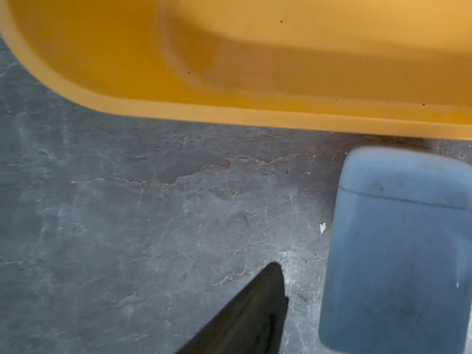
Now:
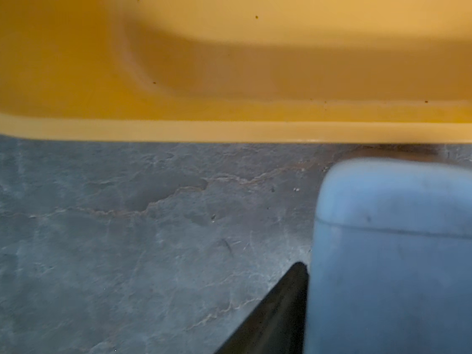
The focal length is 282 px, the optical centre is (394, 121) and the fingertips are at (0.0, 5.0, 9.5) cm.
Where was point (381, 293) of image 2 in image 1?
[386, 245]
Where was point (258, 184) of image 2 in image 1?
[274, 166]
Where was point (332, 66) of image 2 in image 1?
[345, 69]
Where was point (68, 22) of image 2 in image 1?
[123, 16]
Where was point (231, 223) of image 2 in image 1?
[249, 199]
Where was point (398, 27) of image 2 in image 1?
[405, 39]
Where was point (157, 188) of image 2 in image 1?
[185, 164]
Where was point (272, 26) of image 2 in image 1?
[295, 30]
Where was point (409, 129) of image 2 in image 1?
[409, 125]
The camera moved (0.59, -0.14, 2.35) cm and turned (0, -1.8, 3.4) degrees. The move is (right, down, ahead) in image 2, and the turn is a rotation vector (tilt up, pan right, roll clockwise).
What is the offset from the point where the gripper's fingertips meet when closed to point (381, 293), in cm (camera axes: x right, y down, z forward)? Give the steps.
Same point in image 1: (386, 245)
Lens distortion: small
With the camera's turn undone = (386, 245) rotated by (0, 1.8, -3.4) degrees = (402, 245)
Disparity in y = 245 - 293 = -48 px
Pixels from centre = 245 - 121 = 124 px
Depth = (focal length * move down - pixels from centre * move ahead) / disparity = (282 * (-0.14) - 124 * 2.35) / (-48) = (-39.48 - 291.4) / (-48) = -330.88 / (-48) = 6.9 cm
Right of the camera ~ -0.3 cm
Down from the camera ~ 3.9 cm
Offset = (right, down, depth) - fingertips = (-0.3, 3.9, 6.9) - (0.0, 5.0, 9.5) = (-0.3, -1.1, -2.6) cm
Between the fingers? no
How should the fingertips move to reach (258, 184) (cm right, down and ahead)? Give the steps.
Same point in image 1: (274, 166)
Lens distortion: small
With the camera's turn undone = (274, 166) rotated by (0, 1.8, -3.4) degrees = (287, 172)
Disparity in x = 287 - 258 = 29 px
Pixels from centre = 287 - 394 = -107 px
Depth = (focal length * move right - pixels from centre * move ahead) / disparity = (282 * 0.59 - (-107) * 2.35) / 29 = (166.38 - (-251.45)) / 29 = 417.83 / 29 = 14.4 cm
Right of the camera ~ -7.0 cm
Down from the camera ~ 3.0 cm
Offset = (right, down, depth) - fingertips = (-7.0, 3.0, 14.4) - (0.0, 5.0, 9.5) = (-7.0, -2.0, 4.9) cm
Between the fingers? no
